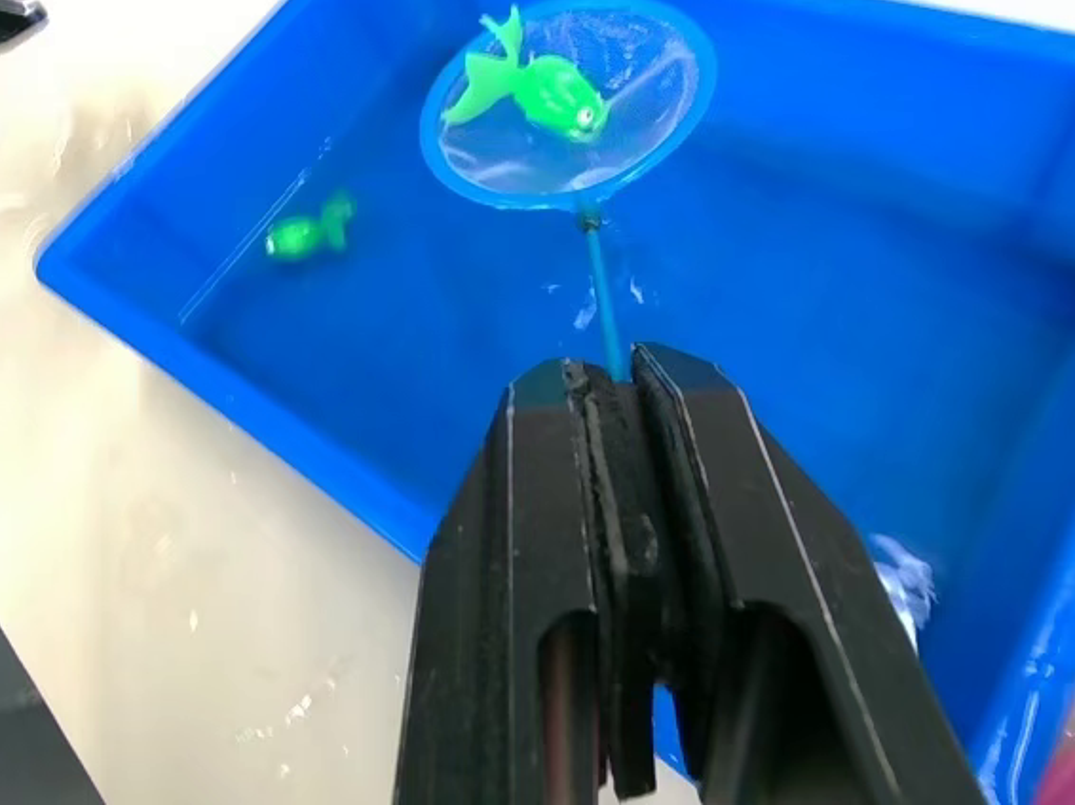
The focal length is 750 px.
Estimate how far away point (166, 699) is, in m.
0.252
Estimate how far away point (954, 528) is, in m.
0.194
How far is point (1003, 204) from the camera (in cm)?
22.1
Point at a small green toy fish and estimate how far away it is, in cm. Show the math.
Pixel: (297, 236)
Opposite edges: (270, 255), (352, 216)
Span in pixels = sqrt((352 - 270)**2 + (255 - 216)**2) = 91 px
Real span ~ 3.7 cm
Distance from the camera = focal length * real span / span in pixels = 750 * 3.7 / 91 = 30.5 cm
